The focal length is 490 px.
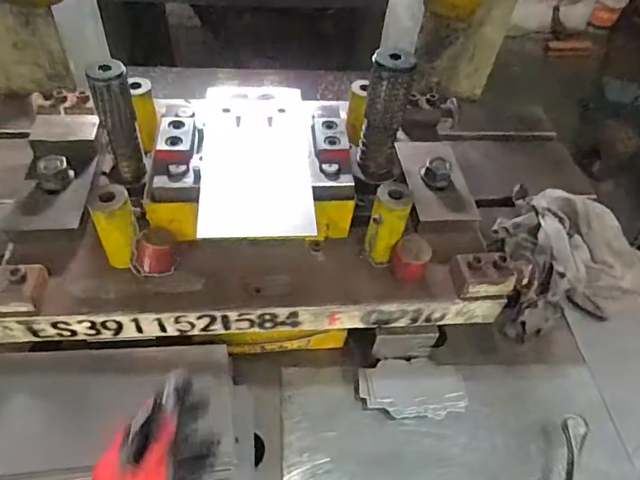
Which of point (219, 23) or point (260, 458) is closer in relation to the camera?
point (260, 458)

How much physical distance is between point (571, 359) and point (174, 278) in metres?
0.53

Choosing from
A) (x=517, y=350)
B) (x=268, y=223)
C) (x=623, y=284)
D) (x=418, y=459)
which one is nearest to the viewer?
(x=268, y=223)

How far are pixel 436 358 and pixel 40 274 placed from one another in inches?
19.04

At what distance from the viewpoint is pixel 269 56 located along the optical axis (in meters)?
2.02

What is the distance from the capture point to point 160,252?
533mm

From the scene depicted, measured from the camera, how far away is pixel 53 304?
0.53 m

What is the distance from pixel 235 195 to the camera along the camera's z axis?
529 millimetres

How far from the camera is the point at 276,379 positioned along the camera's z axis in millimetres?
617

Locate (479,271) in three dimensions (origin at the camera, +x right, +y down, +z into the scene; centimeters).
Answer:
(17.8, 3.5, 55.6)

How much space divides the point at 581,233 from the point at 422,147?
0.980 feet

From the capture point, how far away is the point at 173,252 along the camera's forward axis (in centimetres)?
56.3

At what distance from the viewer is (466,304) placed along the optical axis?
579 mm

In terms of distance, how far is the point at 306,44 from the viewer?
75.98 inches

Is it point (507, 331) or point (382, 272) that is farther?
point (507, 331)

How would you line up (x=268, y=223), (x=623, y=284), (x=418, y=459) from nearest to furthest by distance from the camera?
1. (x=268, y=223)
2. (x=418, y=459)
3. (x=623, y=284)

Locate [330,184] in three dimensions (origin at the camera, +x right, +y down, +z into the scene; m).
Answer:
(0.011, -0.063, 0.552)

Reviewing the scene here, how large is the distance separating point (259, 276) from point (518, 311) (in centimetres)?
38.7

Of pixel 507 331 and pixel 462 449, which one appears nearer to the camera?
pixel 462 449

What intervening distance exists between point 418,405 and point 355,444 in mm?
89

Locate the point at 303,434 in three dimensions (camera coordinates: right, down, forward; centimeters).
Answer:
(-1.9, 22.8, 58.5)

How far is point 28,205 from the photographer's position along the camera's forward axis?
57.8 cm

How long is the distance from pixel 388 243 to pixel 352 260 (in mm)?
59
